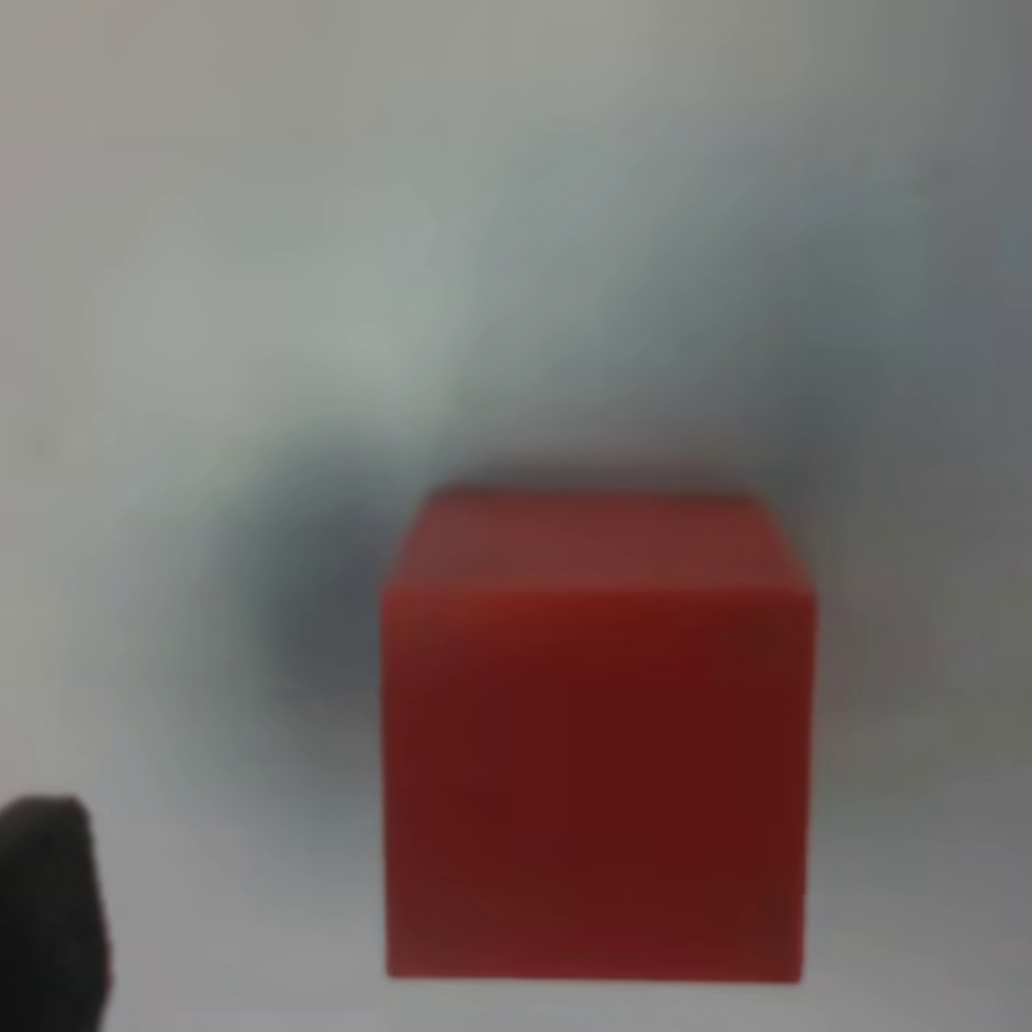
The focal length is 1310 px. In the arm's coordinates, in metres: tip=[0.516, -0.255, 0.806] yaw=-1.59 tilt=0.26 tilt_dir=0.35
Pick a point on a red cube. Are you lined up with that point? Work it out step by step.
Red cube: at (594, 732)
Going straight down, the gripper lands at: (549, 827)
Gap right in the image ~ 0.004 m
Gap up in the image ~ 0.009 m
Image right, in the arm's axes = (cos(yaw), sin(yaw)) = (cos(-1.59), sin(-1.59)) = (-0.019, -1.000)
Image up, in the arm's axes = (-sin(yaw), cos(yaw)) = (1.000, -0.019)
Move = gap right * image right + gap up * image up = 0.004 * (-0.019, -1.000) + 0.009 * (1.000, -0.019) = (0.009, -0.004) m
Target = tip + move = (0.516, -0.255) + (0.009, -0.004) = (0.525, -0.259) m
Distance to move = sqrt(0.009**2 + (-0.004)**2) = 0.010 m
Lined up (within 0.02 m)? 0.010 < 0.02, so yes
